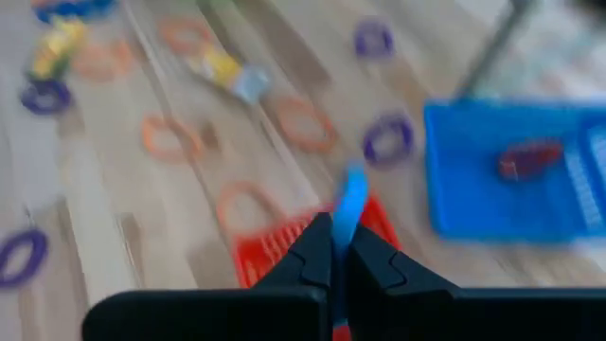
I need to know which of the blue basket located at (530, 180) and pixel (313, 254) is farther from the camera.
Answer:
the blue basket located at (530, 180)
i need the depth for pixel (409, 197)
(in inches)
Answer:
11.3 inches
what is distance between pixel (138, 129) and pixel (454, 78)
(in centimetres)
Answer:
35.5 centimetres
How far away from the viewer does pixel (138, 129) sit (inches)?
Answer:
13.3 inches
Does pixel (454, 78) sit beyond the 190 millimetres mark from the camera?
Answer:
yes
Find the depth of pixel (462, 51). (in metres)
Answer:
0.356 metres
